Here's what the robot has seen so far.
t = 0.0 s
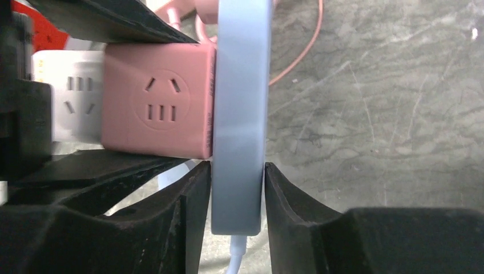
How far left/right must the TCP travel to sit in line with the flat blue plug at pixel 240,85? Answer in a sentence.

Centering the tool tip on the flat blue plug at pixel 240,85 calls for a sideways translation of 2 mm to the right.

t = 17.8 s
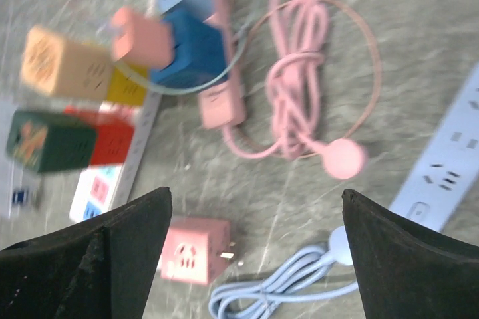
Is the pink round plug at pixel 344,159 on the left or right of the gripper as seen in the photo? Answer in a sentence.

For alignment with the pink round plug at pixel 344,159, the direction of travel is right.

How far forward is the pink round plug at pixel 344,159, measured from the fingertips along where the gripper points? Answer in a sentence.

For the fingertips to be even with the pink round plug at pixel 344,159, the arm must advance 81 mm.

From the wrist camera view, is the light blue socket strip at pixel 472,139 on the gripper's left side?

No

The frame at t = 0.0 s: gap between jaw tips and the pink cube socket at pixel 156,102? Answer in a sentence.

Distance from the claw tips to the pink cube socket at pixel 156,102 is estimated at 58 mm.

